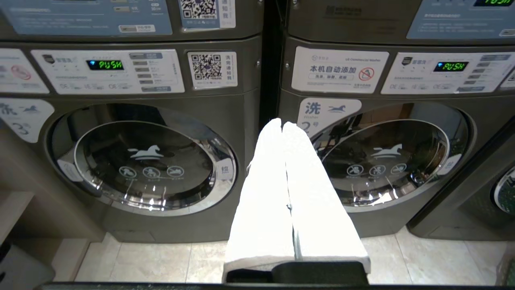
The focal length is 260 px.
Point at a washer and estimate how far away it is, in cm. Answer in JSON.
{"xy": [138, 127], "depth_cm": 69.0}
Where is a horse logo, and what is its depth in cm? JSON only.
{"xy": [387, 153], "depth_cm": 80.6}
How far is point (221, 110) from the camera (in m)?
0.648
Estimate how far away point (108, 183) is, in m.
0.868
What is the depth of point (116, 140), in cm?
73.0
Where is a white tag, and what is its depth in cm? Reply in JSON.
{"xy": [330, 69], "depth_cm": 56.3}
